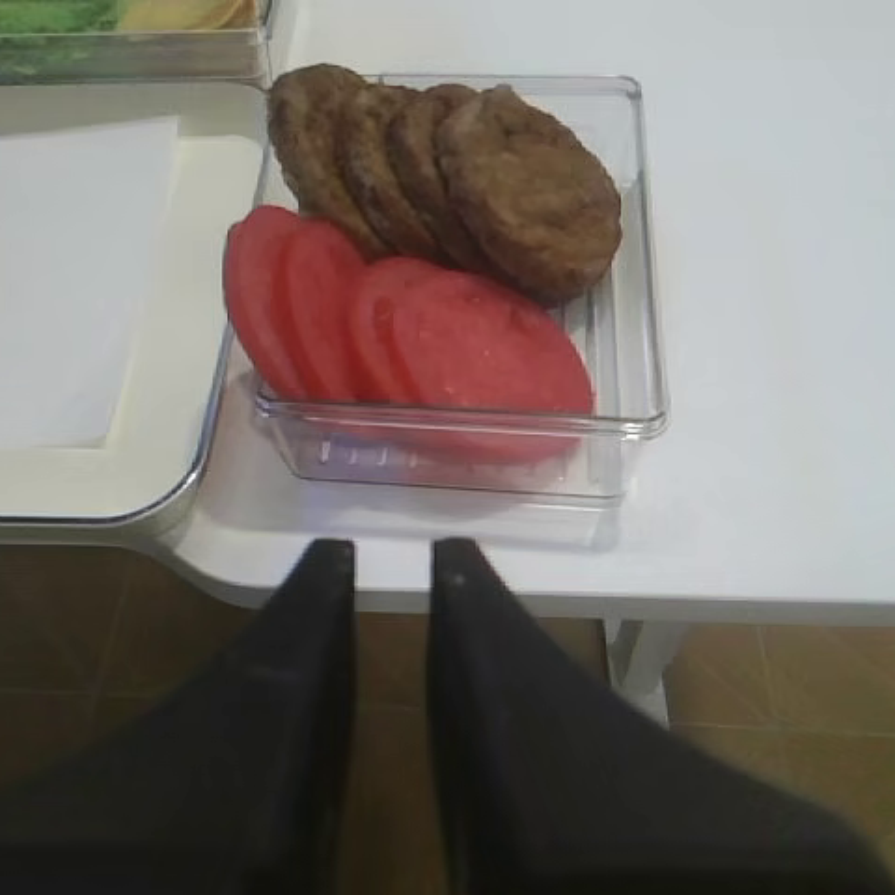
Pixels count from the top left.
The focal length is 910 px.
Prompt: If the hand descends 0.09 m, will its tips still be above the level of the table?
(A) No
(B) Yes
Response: B

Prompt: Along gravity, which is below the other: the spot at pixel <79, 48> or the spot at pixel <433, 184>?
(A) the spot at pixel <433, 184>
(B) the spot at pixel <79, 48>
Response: B

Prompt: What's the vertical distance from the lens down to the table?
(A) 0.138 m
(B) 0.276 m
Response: B

